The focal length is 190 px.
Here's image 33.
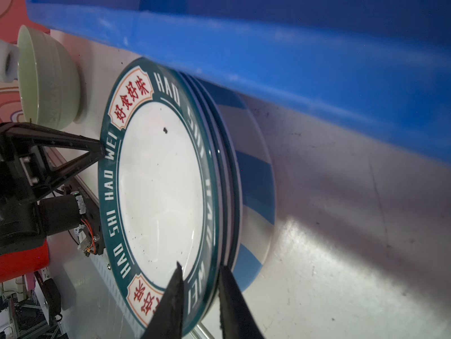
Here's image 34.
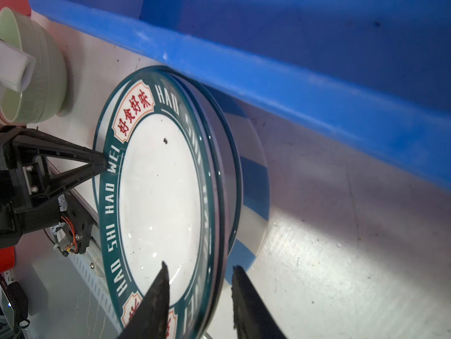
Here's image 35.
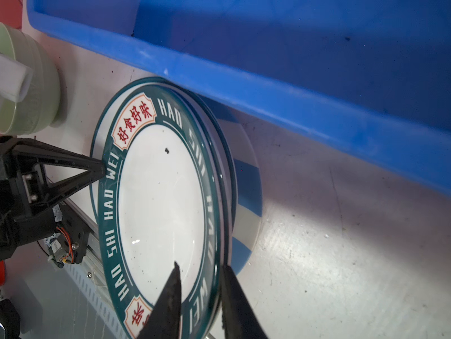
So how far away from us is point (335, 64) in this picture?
Around 138 mm
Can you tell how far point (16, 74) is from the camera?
Around 142 mm
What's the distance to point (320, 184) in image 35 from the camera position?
Around 152 mm
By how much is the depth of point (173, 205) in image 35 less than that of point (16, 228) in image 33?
85 mm
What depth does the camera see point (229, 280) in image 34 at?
Around 172 mm
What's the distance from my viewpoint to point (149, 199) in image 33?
Around 176 mm
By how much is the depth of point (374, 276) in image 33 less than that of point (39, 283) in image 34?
300 mm
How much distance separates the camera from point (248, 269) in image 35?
Around 179 mm
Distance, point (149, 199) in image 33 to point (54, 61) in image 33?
Around 267 mm
